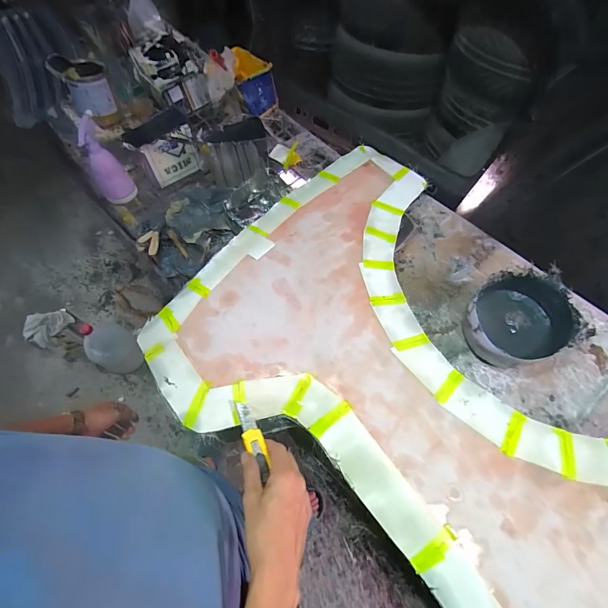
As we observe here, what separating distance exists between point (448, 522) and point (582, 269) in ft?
3.654

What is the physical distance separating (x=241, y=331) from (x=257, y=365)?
66 millimetres

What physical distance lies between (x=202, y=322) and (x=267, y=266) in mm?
149

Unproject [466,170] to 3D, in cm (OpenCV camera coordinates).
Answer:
(74.8, -61.5, 152.6)

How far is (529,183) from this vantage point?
1.190 metres

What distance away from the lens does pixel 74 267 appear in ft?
5.508

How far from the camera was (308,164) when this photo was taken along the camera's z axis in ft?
3.208

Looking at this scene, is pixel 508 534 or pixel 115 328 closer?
pixel 508 534

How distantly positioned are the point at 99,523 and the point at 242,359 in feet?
0.890

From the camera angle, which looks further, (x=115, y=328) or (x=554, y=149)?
(x=115, y=328)

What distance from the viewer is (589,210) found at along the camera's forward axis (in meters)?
1.114

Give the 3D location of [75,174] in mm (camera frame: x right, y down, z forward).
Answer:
(-1324, -751, 1922)

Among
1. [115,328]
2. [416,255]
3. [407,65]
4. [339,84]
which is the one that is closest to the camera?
[416,255]

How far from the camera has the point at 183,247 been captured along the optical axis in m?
0.789

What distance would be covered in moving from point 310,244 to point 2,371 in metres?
1.620

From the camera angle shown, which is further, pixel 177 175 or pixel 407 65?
pixel 407 65

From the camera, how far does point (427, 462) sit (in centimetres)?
43.7

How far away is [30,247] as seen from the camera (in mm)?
1783

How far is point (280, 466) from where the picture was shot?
1.255 ft

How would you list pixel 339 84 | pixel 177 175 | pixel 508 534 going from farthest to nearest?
pixel 339 84 → pixel 177 175 → pixel 508 534

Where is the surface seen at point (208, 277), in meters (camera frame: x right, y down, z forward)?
(-0.171, -0.047, 0.589)

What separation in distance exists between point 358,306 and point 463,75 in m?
1.395

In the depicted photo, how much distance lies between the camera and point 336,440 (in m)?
0.462
